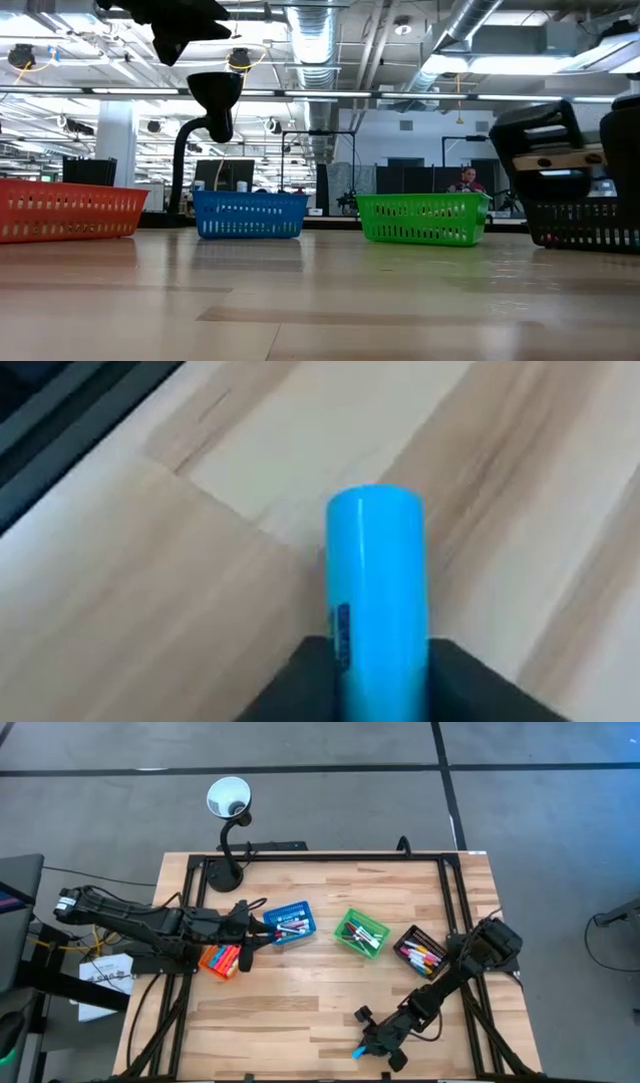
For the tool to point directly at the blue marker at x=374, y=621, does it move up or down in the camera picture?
Up.
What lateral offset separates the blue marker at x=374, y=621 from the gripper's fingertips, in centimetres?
0.3 cm left.
